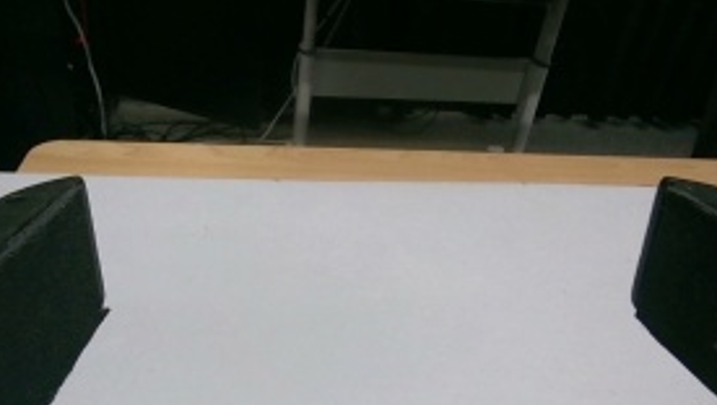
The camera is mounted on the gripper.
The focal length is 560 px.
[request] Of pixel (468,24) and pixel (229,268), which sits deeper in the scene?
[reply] pixel (468,24)
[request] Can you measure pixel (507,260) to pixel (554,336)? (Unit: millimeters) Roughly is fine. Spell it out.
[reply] seventy-three millimetres
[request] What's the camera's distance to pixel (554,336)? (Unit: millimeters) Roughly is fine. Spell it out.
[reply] three hundred nineteen millimetres
